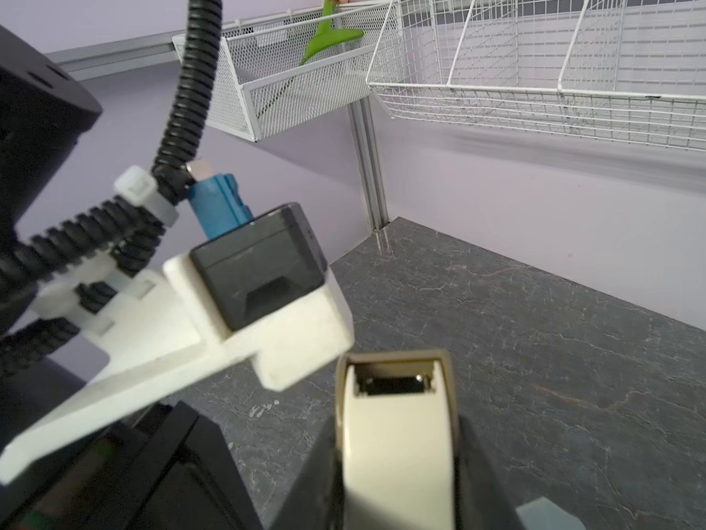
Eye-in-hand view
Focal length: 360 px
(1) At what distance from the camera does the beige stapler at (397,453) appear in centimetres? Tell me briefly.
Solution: The beige stapler at (397,453) sits about 7.5 centimeters away.
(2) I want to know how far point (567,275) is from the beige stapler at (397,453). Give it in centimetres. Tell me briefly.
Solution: Just about 54.5 centimeters.
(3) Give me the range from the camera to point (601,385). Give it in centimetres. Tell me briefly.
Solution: Its depth is about 39.6 centimeters.
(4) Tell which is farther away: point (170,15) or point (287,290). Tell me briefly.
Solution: Point (170,15) is the more distant one.
